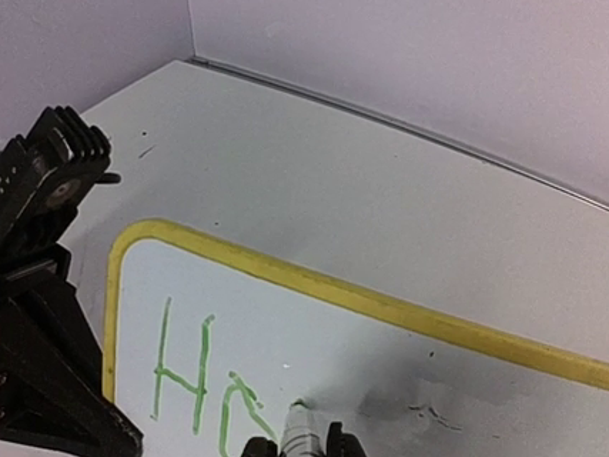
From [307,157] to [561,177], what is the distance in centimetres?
29.0

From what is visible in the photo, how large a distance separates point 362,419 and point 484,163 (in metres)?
0.433

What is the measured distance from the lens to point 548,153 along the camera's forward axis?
50.0 centimetres

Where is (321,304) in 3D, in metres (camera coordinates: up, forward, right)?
(-0.020, 0.131, 0.005)

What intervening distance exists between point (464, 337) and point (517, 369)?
0.054 ft

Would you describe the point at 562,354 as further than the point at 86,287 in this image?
No

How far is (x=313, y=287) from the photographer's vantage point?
0.130 metres

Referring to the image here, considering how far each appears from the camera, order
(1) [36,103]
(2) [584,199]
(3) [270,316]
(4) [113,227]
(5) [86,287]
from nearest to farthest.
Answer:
1. (3) [270,316]
2. (5) [86,287]
3. (4) [113,227]
4. (2) [584,199]
5. (1) [36,103]

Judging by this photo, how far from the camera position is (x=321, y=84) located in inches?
25.39

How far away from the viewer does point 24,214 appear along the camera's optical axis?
0.150m

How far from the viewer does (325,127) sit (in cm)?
55.8

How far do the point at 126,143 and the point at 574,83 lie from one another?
499mm

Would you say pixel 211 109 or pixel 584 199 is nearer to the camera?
pixel 584 199

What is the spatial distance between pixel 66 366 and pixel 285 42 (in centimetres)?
56.1

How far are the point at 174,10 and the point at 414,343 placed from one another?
70.6 cm

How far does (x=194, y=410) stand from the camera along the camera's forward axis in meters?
0.156

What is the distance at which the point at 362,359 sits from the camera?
5.08 inches

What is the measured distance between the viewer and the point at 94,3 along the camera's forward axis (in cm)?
56.5

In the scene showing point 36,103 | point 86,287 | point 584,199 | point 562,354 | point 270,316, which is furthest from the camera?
point 36,103

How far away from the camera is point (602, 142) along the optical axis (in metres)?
0.450

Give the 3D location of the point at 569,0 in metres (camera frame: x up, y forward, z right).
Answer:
(0.216, 0.390, 0.256)

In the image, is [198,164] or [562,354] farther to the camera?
[198,164]

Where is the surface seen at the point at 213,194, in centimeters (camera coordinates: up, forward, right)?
(3.3, 47.5, -8.9)
